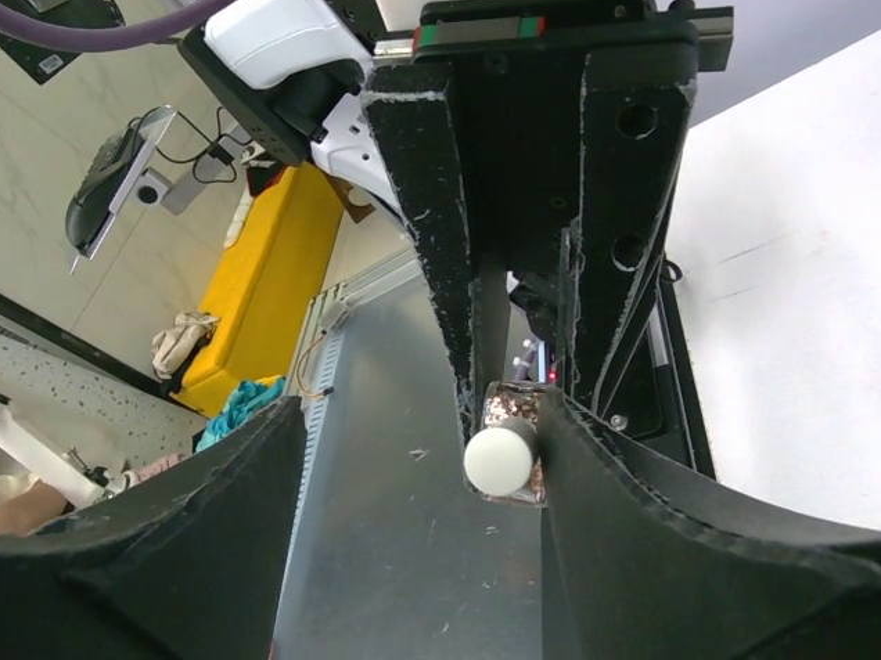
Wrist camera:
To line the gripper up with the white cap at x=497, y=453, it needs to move 0.7 in to the right.
